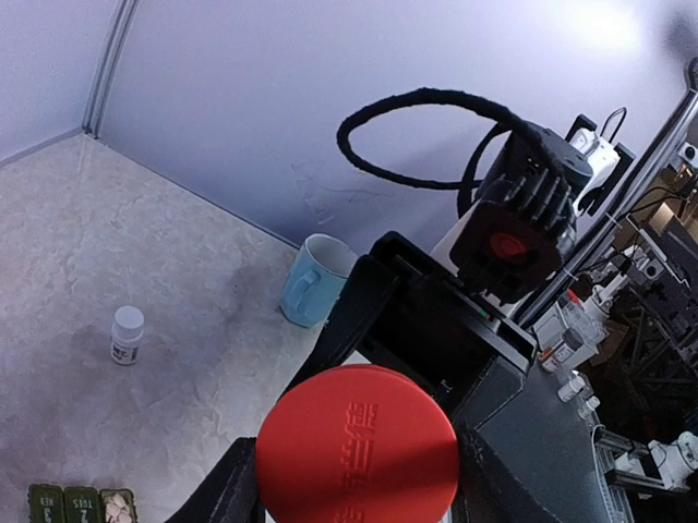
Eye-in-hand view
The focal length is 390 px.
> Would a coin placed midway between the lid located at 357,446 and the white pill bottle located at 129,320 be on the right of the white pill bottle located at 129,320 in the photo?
yes
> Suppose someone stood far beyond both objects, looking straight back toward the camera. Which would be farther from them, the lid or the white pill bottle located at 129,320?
the lid
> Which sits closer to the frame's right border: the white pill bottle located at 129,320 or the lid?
the lid
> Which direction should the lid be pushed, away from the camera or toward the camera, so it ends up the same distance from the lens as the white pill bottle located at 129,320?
away from the camera
